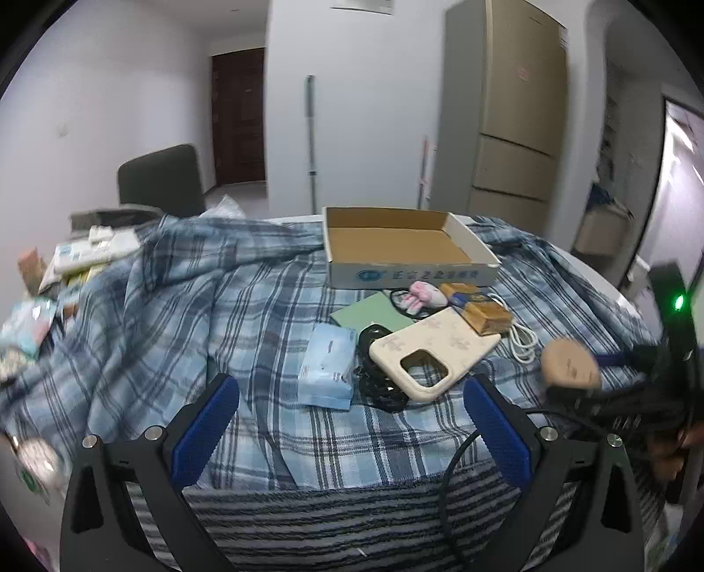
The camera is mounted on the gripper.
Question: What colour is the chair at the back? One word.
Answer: Green

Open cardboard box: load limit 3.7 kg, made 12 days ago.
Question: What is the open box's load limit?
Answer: 3.7 kg

Question: How far does the blue tissue pack at <327, 368> lie from the point of view of this shot? No need to be exact. Say it as you would aloud.
Answer: twenty centimetres

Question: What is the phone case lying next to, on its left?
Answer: The phone case is next to a coiled black cable.

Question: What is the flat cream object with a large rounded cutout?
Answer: A phone case

